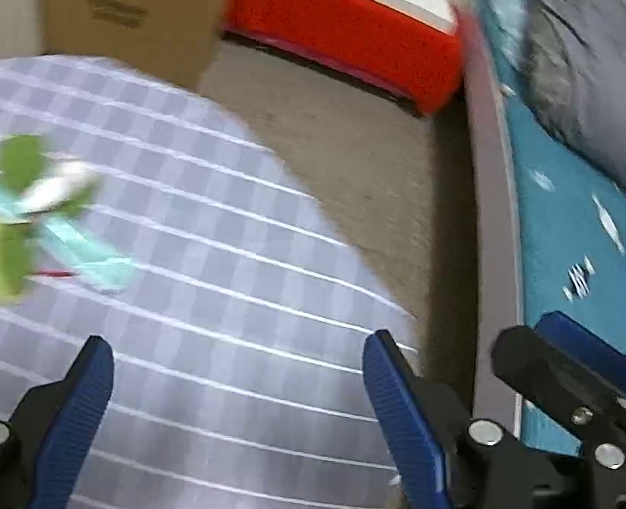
How far back from the lens is the grey pillow?
roughly 97.0 cm
